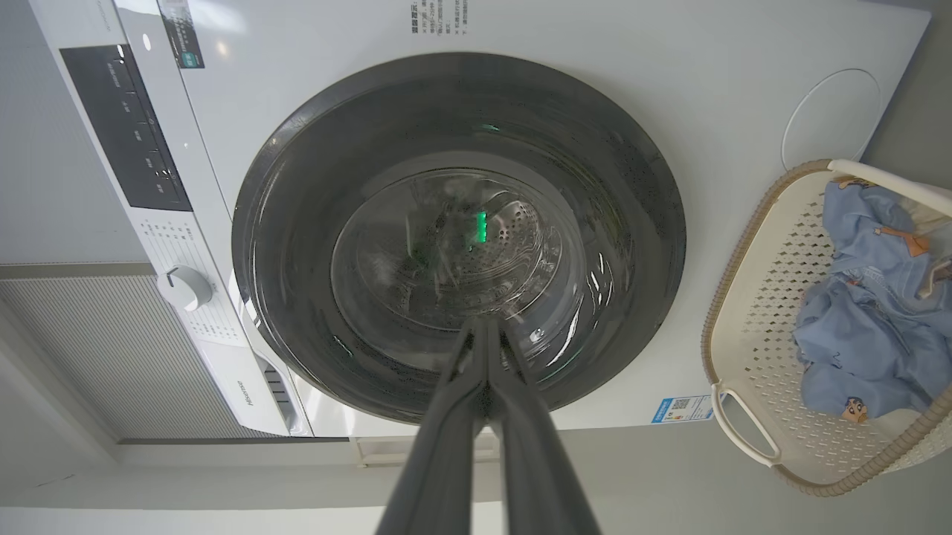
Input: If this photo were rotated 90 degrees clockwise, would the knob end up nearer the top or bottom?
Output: top
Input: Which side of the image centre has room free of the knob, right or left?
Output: right
